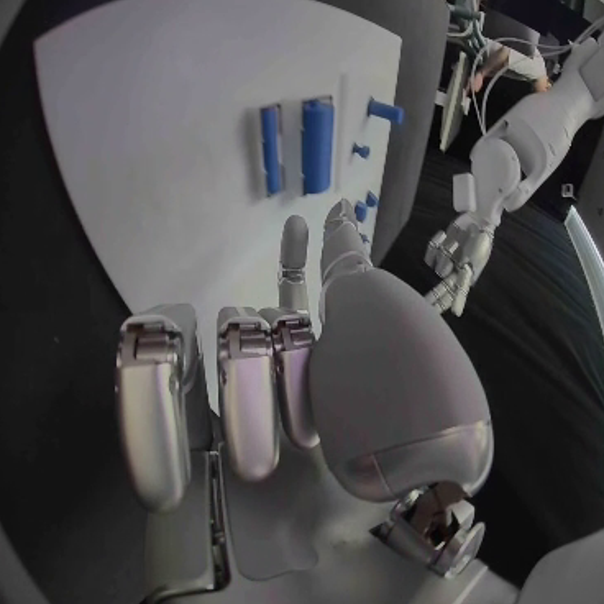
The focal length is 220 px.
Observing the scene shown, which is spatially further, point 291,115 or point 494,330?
point 494,330

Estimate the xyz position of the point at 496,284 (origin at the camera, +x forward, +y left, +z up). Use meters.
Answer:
(0.953, -1.111, 0.065)

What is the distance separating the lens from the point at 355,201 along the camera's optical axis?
299mm

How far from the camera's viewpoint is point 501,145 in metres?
0.205

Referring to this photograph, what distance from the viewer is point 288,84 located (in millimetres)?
136

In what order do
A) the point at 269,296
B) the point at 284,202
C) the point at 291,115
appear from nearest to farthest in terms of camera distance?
the point at 291,115, the point at 284,202, the point at 269,296

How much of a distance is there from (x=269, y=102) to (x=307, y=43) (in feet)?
0.179

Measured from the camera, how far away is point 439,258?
32.7cm

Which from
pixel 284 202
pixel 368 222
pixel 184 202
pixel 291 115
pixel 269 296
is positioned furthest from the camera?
pixel 368 222

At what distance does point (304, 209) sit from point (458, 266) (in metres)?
0.269

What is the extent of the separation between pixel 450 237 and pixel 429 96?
1.229ft

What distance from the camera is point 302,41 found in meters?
0.124

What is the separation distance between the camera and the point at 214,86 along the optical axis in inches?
3.97

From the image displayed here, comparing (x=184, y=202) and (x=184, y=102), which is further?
(x=184, y=202)

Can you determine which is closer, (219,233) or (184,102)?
(184,102)

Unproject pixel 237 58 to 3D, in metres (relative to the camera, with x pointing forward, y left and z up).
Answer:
(0.100, 0.044, 0.117)

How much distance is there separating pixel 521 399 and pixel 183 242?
1178mm

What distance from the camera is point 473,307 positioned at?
891mm

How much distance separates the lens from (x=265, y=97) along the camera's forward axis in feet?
0.422

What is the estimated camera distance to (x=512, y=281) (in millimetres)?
954

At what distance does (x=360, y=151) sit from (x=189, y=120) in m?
0.190

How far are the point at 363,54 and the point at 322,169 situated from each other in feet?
0.455

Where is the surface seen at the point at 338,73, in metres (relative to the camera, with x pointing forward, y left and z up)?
(0.164, -0.030, 0.175)
